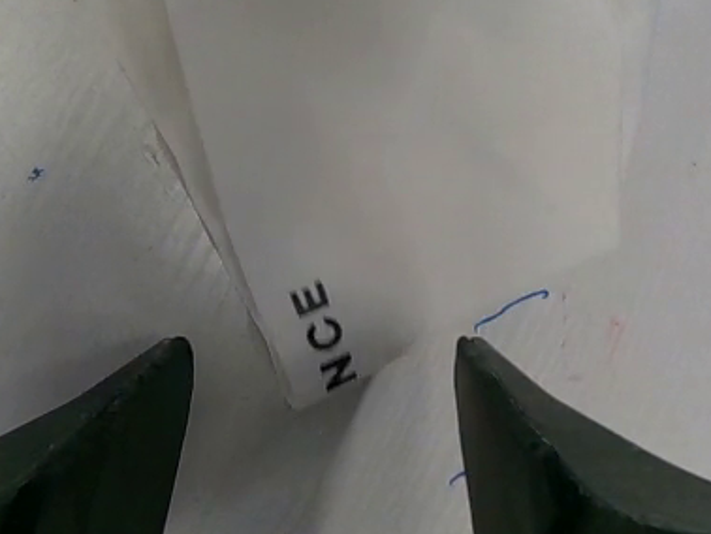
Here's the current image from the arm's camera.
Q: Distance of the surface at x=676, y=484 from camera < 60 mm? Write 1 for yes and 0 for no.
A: 0
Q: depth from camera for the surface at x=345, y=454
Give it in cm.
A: roughly 16.6 cm
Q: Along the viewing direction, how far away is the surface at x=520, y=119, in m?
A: roughly 0.176 m
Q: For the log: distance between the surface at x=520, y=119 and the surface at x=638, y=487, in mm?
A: roughly 114 mm
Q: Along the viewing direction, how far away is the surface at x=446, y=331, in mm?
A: roughly 173 mm
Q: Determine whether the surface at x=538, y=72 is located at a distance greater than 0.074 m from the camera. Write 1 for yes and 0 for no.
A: 1
